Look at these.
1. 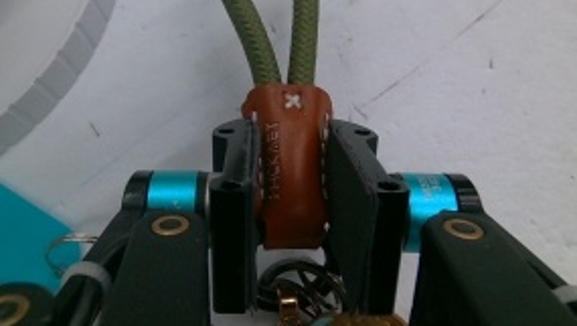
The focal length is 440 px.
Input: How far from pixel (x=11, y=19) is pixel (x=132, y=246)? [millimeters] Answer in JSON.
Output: {"answer_mm": 99}
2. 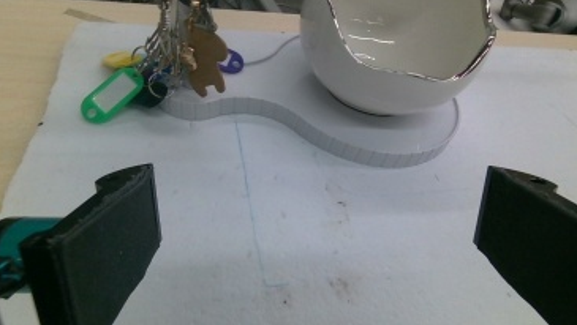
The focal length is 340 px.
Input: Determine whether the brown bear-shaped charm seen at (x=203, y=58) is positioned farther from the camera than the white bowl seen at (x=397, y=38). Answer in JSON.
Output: {"answer": false}
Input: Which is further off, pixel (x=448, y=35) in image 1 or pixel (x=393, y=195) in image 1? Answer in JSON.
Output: {"answer": "pixel (x=448, y=35) in image 1"}
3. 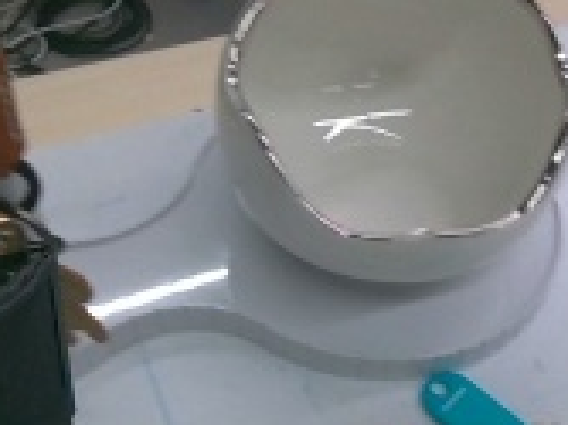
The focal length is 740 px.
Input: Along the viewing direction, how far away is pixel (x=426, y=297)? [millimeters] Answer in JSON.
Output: {"answer_mm": 296}
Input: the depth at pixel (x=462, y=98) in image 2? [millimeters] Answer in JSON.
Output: {"answer_mm": 338}
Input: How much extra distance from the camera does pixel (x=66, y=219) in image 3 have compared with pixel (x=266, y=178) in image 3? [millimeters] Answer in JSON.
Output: {"answer_mm": 81}
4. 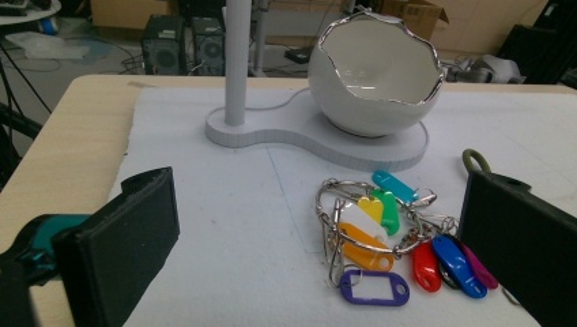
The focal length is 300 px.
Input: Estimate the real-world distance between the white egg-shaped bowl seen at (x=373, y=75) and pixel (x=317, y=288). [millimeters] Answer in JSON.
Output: {"answer_mm": 262}
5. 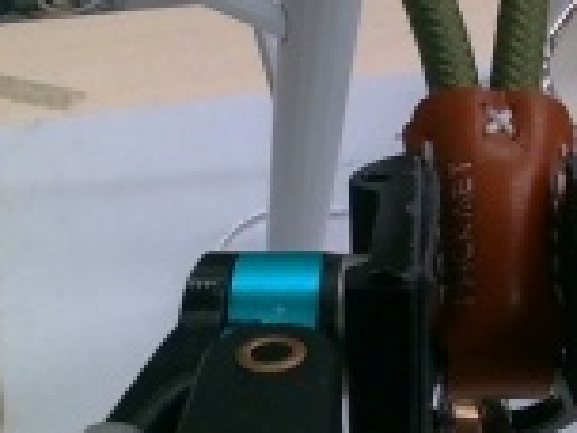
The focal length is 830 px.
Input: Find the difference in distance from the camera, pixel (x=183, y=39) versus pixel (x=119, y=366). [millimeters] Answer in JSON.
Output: {"answer_mm": 117}
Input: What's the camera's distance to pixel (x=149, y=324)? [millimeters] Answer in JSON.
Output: {"answer_mm": 304}
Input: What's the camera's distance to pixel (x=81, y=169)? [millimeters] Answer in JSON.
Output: {"answer_mm": 341}
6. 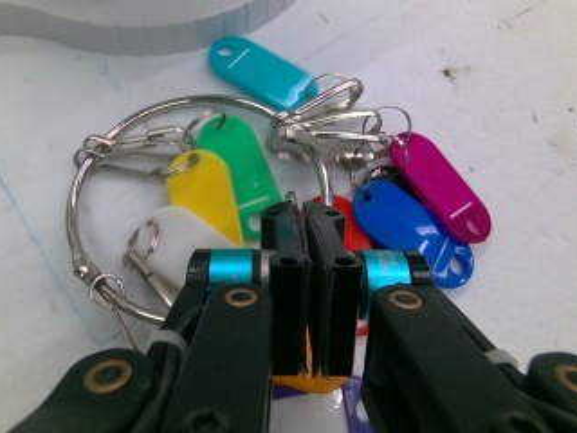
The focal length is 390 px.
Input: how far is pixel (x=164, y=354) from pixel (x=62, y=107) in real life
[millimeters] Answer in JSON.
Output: {"answer_mm": 123}
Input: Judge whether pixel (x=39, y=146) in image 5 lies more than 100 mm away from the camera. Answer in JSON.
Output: {"answer": true}
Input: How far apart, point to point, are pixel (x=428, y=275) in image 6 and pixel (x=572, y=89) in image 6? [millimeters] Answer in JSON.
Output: {"answer_mm": 143}
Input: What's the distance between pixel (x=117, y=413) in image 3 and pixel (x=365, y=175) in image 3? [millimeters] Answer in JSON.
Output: {"answer_mm": 141}
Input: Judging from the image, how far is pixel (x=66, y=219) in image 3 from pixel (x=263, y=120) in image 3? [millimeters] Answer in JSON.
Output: {"answer_mm": 100}
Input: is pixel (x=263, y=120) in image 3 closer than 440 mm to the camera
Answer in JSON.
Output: {"answer": true}
